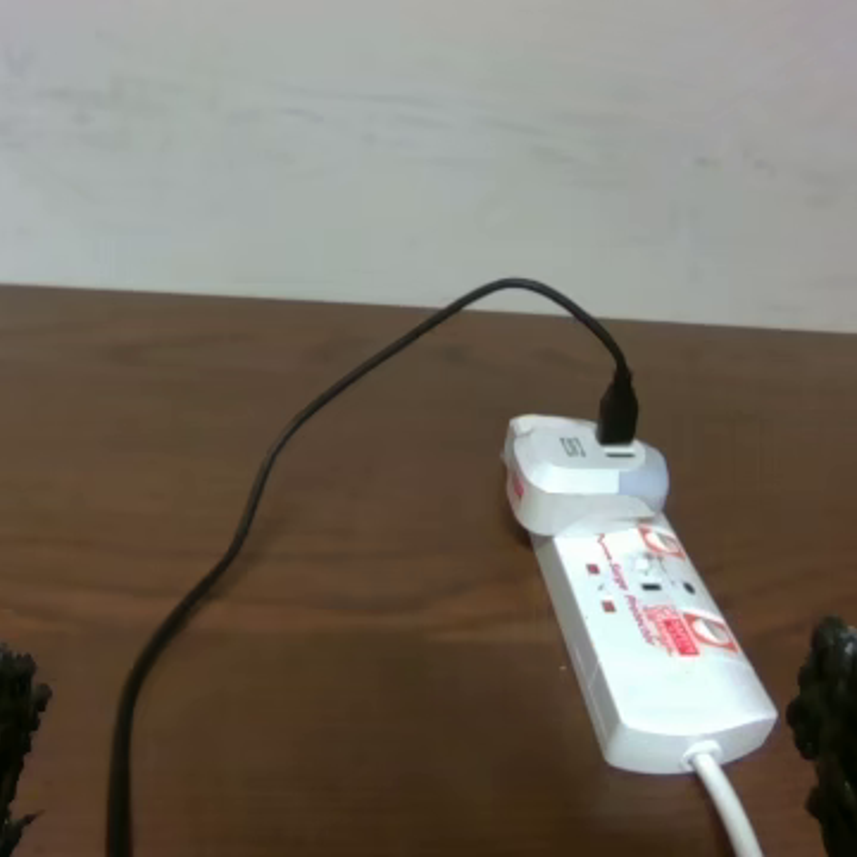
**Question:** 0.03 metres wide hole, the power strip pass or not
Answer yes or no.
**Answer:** No.

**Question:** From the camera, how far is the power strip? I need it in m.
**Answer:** 0.272 metres.

